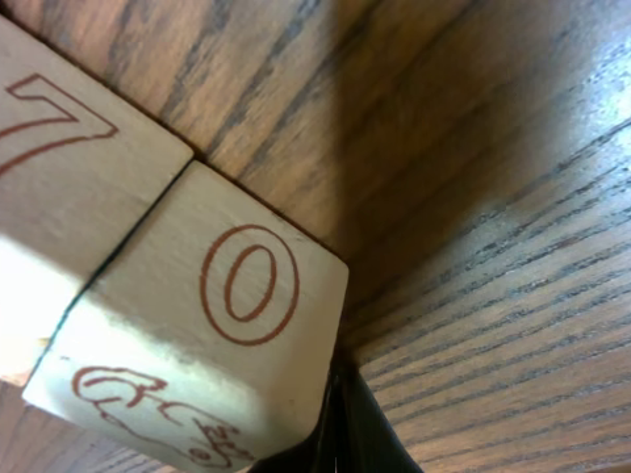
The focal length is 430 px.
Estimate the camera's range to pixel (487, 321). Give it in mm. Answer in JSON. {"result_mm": 76}
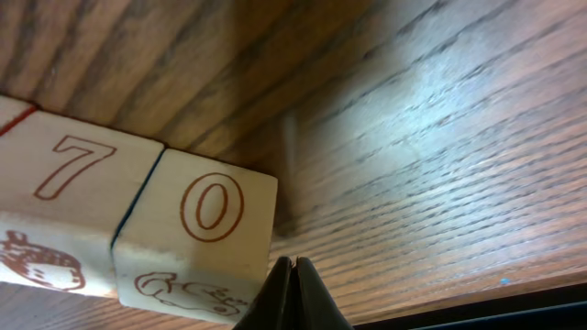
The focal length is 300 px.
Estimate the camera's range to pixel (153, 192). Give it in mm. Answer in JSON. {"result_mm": 70}
